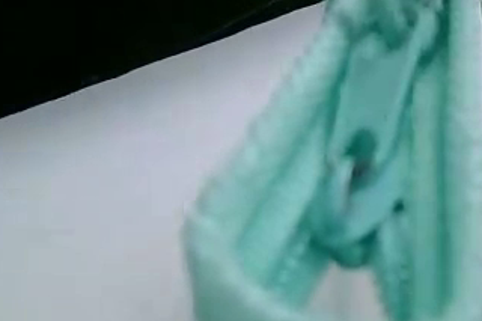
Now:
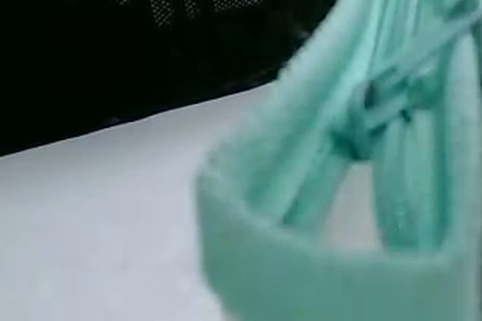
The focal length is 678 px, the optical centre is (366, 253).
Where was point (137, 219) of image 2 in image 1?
[125, 182]
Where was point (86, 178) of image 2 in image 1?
[69, 143]
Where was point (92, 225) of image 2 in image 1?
[79, 192]
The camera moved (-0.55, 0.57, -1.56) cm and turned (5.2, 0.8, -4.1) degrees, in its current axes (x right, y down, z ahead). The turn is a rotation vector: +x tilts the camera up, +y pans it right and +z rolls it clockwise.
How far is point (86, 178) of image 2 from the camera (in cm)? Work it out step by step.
In image 1: (69, 143)
Lens distortion: small
Corrected for the turn = (69, 143) rotated by (-5.2, -0.8, 4.1) degrees = (68, 184)
Parallax in x = 68 - 86 = -18 px
Pixels from centre = 68 - 366 = -298 px
Depth = (focal length × move right - pixels from centre × move ahead) / parallax = (678 × (-0.55) - (-298) × (-1.56)) / (-18) = (-372.9 - 464.88) / (-18) = -837.78 / (-18) = 46.5 cm
